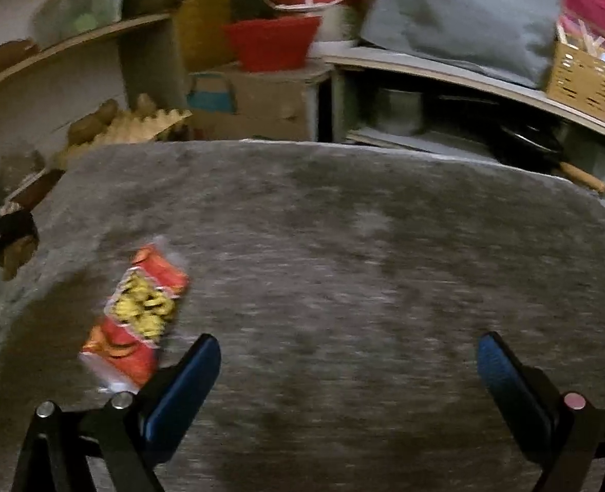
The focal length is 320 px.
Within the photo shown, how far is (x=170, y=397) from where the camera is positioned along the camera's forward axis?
0.076 meters

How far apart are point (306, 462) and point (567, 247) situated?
264mm

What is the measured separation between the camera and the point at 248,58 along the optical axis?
2.046 feet

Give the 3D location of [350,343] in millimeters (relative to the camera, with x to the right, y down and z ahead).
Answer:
(26, 55, 172)

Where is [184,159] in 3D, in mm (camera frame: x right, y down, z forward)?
(-135, -96, 330)

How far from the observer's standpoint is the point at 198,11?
59.5 centimetres

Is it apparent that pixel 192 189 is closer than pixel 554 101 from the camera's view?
Yes

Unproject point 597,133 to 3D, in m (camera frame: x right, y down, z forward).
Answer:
(0.655, -0.260, 0.445)

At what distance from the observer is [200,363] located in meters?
0.095

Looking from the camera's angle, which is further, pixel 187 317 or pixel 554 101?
pixel 554 101

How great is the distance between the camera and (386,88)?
0.669m

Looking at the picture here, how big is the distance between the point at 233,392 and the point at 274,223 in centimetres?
13.7

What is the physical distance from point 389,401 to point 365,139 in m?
0.675

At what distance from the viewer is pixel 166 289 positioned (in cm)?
19.6

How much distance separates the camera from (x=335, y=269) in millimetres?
214

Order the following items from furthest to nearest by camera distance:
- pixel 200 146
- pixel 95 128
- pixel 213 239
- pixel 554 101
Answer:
1. pixel 95 128
2. pixel 554 101
3. pixel 200 146
4. pixel 213 239

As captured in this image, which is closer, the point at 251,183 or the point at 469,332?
the point at 469,332

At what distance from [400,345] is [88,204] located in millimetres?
342

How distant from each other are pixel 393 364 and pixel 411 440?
0.044 m

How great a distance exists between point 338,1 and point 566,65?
0.581 m

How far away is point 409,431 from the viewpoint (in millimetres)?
130

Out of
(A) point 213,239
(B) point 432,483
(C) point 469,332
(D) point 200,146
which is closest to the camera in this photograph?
(B) point 432,483

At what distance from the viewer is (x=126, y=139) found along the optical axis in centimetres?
60.4
